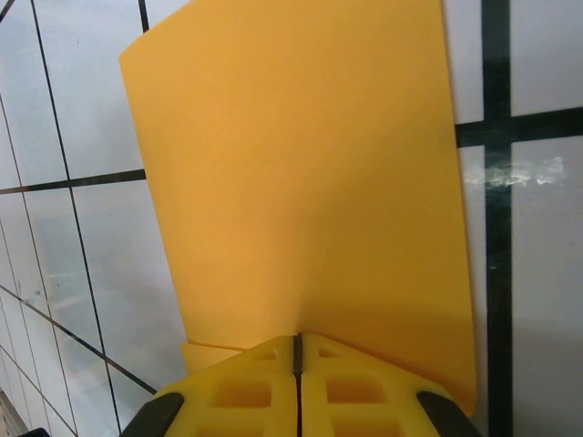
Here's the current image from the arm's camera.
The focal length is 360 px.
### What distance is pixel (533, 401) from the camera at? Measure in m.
0.06 metres, roughly.

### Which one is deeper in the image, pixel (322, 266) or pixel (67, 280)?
Farther: pixel (67, 280)

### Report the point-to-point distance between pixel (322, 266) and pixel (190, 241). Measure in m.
It comes to 0.05 metres.

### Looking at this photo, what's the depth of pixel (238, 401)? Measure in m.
The camera is 0.07 metres from pixel (238, 401).

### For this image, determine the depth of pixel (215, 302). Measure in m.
I'd say 0.12 metres.

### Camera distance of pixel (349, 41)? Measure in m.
Close to 0.07 metres.

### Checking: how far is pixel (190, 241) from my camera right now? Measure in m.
Its depth is about 0.12 metres.

